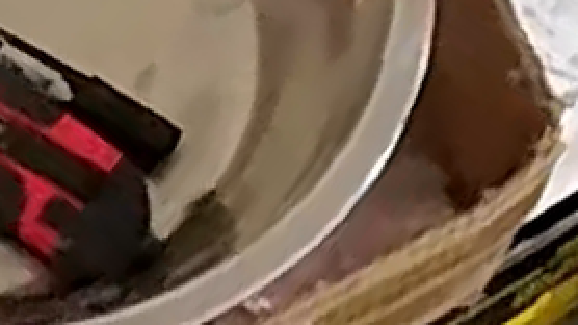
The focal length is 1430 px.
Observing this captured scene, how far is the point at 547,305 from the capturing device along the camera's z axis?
28.63 inches

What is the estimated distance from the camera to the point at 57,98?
0.439 m

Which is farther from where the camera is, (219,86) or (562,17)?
(562,17)

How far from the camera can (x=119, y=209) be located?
0.426m

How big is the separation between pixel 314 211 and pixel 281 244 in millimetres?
12

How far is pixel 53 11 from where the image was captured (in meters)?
0.487

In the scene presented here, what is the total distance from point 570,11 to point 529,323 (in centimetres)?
15.8

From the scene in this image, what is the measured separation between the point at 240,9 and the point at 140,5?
0.035 m

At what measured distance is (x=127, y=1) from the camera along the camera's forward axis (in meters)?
0.484

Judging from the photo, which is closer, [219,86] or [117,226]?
[117,226]

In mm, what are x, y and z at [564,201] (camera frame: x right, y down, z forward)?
(124, 17, 649)

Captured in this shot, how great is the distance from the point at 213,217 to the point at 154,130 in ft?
0.123

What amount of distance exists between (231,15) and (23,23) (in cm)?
7.2

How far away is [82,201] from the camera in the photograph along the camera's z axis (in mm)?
425

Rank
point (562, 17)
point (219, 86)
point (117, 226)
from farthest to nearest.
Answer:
1. point (562, 17)
2. point (219, 86)
3. point (117, 226)

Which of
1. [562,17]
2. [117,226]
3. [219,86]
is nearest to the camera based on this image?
[117,226]

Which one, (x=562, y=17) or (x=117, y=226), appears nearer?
(x=117, y=226)

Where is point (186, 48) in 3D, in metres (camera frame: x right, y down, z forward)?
(-0.035, -0.039, 0.485)

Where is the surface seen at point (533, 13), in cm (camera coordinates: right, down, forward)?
(11.9, -7.3, 69.9)

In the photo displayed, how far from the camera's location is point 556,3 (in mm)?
707

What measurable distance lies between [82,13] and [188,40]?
0.125 ft

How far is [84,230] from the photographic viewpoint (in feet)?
1.389

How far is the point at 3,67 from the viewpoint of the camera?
17.49 inches
